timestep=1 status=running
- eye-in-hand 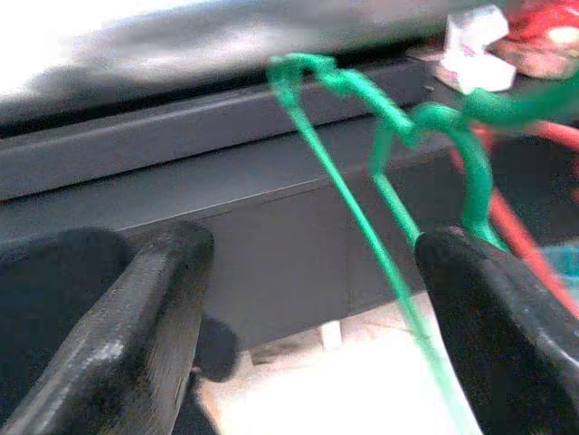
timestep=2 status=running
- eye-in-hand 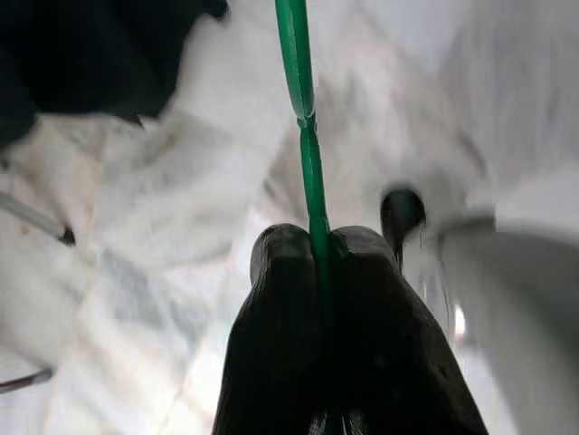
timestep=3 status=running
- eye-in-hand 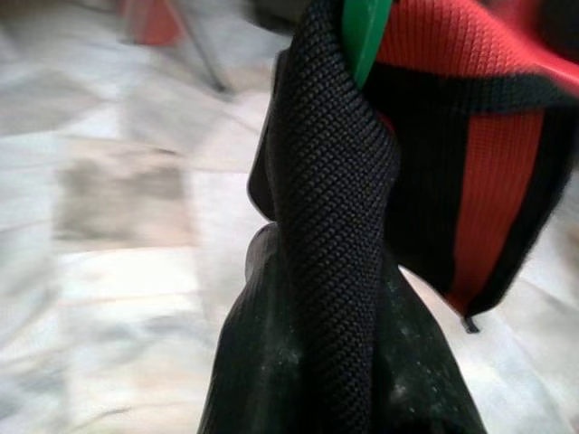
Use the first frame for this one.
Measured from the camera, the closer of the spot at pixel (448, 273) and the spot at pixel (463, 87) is the spot at pixel (448, 273).
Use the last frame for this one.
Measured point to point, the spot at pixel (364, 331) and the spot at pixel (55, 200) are 94.5 cm apart.
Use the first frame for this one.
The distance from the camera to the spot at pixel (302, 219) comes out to 51.9 cm.
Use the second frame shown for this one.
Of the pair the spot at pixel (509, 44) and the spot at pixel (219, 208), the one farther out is the spot at pixel (219, 208).
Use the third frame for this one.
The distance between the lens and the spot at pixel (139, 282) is 76.0 cm.
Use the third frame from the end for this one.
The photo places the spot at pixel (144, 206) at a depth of 49.1 cm.
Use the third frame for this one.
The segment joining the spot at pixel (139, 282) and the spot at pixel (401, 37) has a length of 79.4 cm.
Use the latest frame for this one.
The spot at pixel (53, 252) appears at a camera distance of 77.6 cm.
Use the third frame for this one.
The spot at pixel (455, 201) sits 8.5 cm from the camera.
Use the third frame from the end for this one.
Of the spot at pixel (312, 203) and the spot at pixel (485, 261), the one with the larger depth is the spot at pixel (312, 203).
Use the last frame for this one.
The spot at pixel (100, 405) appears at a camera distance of 63.3 cm.
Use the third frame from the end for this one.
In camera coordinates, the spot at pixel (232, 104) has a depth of 56.4 cm.
